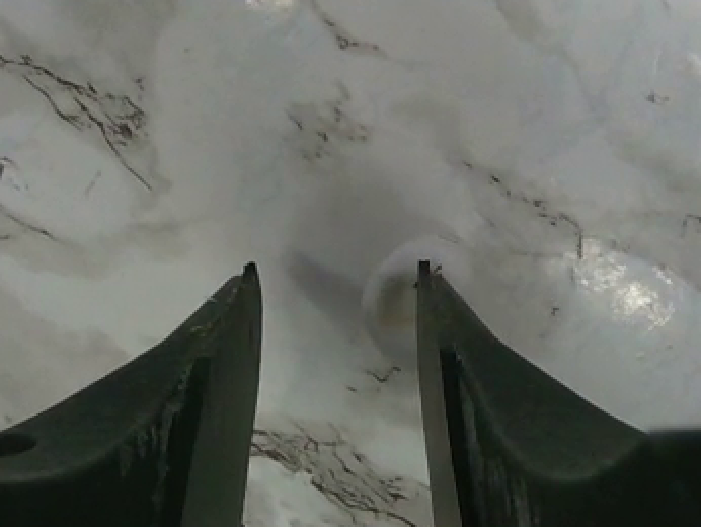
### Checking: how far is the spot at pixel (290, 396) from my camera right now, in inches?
roughly 7 inches

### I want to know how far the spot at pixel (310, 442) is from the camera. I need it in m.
roughly 0.19 metres

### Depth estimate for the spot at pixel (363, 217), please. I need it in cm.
roughly 16 centimetres

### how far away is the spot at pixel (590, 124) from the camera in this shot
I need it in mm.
roughly 142 millimetres

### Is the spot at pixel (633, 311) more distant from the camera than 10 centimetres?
yep

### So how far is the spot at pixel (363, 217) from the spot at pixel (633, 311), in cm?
roughly 6 centimetres

